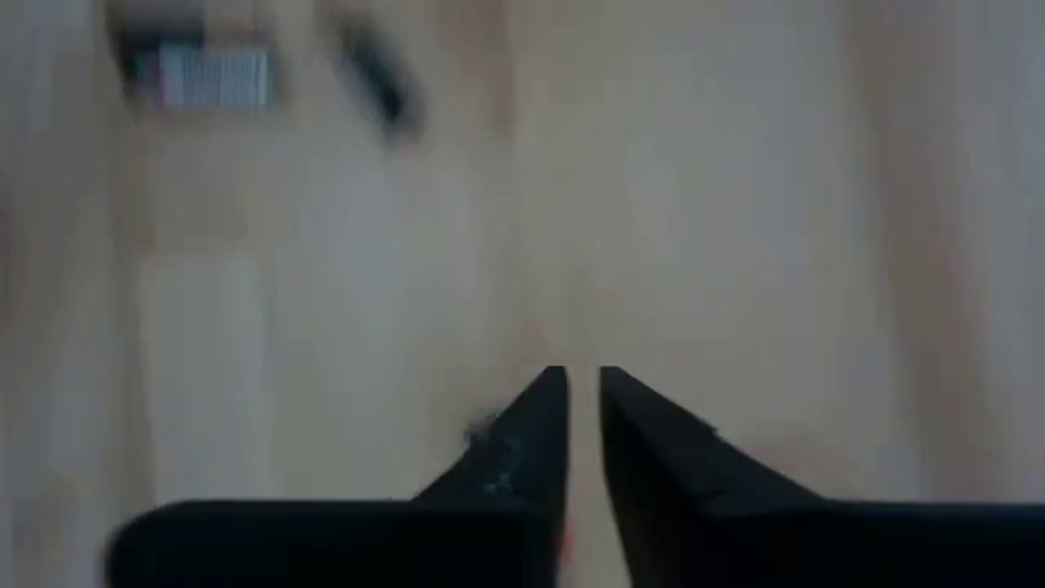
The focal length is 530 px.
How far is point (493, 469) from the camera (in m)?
0.064
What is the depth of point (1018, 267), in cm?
16.6
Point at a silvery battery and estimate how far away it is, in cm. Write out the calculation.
Location: (213, 75)
Opposite edges: (215, 48), (215, 106)
Size in the image = 106 - 48 = 58 px
Actual size ≈ 1.8 cm
Depth = focal length * actual size / size in the image = 530 * 1.8 / 58 = 16.4 cm
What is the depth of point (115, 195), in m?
0.180
